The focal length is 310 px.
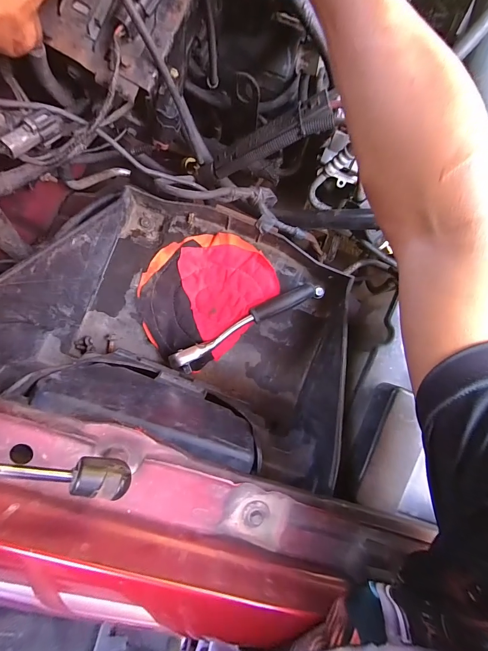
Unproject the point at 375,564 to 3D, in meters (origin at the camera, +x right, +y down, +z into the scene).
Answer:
(0.096, 0.175, 0.229)

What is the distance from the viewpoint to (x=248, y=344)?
41.4 cm

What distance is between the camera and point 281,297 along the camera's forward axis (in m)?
0.394

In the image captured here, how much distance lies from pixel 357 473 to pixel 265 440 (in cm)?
8.9

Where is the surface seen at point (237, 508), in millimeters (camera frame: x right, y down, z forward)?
(-4, 125, 213)

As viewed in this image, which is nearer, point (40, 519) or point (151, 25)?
point (40, 519)

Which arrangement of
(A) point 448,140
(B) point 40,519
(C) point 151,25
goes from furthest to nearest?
(C) point 151,25, (A) point 448,140, (B) point 40,519

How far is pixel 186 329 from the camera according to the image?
400mm

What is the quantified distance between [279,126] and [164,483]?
406 mm

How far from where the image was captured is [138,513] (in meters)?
0.196

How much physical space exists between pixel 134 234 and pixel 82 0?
0.725 feet

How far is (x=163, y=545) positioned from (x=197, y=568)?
0.023 m

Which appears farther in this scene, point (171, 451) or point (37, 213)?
point (37, 213)

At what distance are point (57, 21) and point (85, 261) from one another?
8.08 inches

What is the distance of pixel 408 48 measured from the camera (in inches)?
8.06

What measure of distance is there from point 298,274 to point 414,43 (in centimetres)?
24.6

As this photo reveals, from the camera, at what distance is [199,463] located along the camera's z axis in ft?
0.692

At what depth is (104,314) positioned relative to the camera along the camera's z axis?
1.335ft

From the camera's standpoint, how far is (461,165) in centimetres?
19.4

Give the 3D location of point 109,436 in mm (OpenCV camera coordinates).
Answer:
(-82, 68, 191)

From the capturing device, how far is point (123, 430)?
0.194 metres

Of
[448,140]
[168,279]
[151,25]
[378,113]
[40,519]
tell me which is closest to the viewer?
[40,519]
